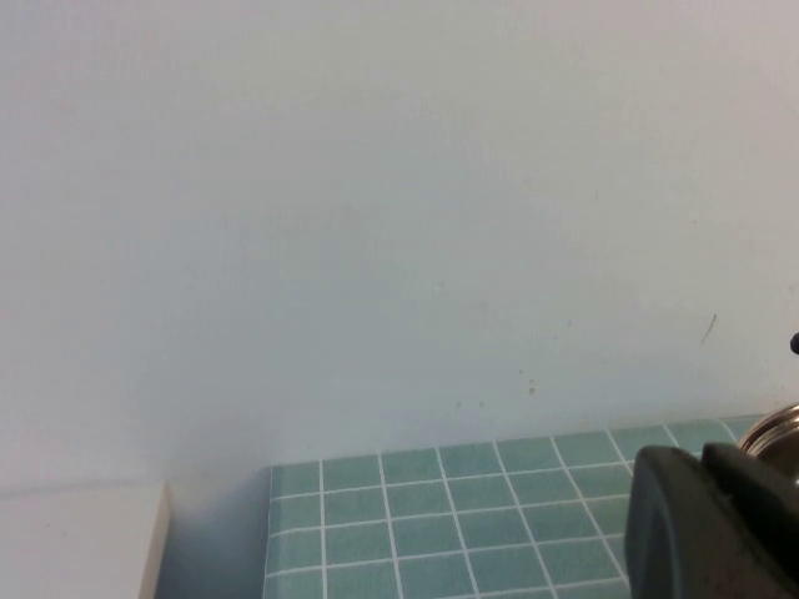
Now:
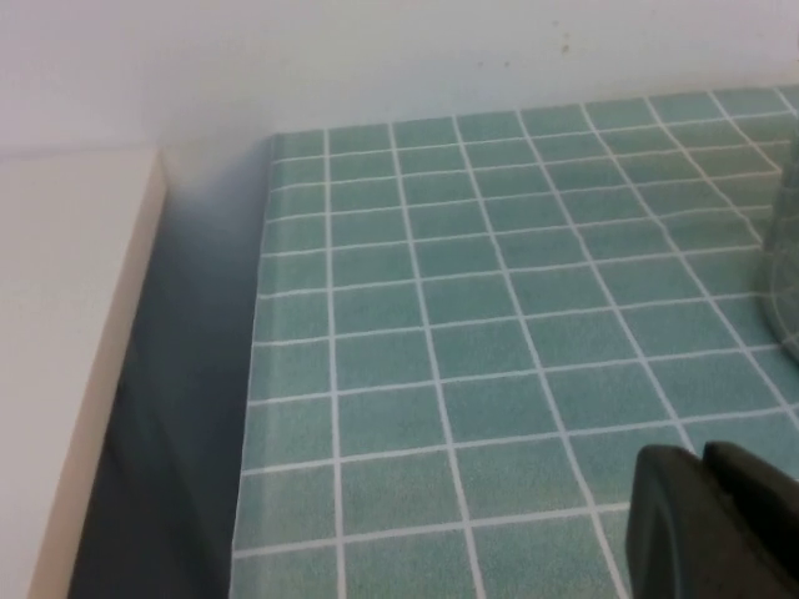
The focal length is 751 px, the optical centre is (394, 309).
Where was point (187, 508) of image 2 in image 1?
out of view
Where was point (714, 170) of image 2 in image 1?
hidden
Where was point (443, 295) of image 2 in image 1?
out of view
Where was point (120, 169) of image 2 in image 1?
[128, 503]
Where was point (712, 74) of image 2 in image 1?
[663, 407]
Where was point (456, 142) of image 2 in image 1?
[440, 476]
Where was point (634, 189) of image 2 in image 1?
[604, 537]
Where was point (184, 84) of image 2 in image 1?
[194, 427]
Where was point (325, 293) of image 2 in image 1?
out of view
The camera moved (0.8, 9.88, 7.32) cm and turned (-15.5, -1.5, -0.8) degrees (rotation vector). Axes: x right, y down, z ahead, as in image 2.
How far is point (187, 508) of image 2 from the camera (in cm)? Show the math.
In image 1: out of view, so can't triangulate
Estimated depth ≈ 82.7 cm
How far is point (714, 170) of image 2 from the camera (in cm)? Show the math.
In image 1: hidden, so can't triangulate
Estimated depth ≈ 53.3 cm
